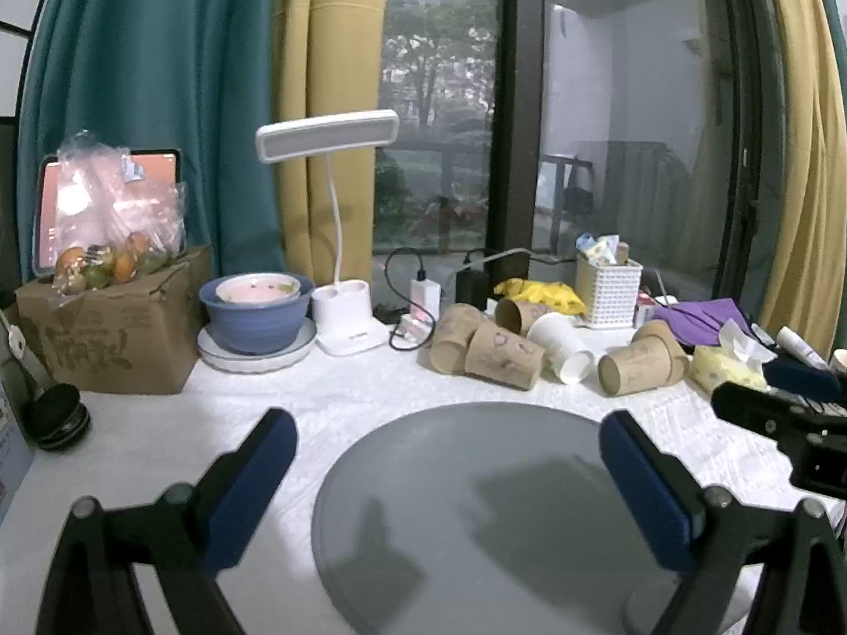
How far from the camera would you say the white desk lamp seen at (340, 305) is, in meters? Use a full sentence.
Measured from the camera, the white desk lamp seen at (340, 305) is 0.549 meters away.
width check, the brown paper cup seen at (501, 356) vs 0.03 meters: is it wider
Yes
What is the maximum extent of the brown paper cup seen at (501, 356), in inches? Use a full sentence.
Measured end to end, the brown paper cup seen at (501, 356) is approximately 3.6 inches.
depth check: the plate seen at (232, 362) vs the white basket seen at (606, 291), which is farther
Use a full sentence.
Of the plate seen at (232, 362) and the white basket seen at (606, 291), the more distant from the viewpoint is the white basket.
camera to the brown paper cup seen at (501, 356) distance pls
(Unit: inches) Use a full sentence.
The brown paper cup seen at (501, 356) sits 17.9 inches from the camera.
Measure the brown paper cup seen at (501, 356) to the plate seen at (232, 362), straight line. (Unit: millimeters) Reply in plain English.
Straight-line distance, the brown paper cup seen at (501, 356) to the plate seen at (232, 362): 337 millimeters.
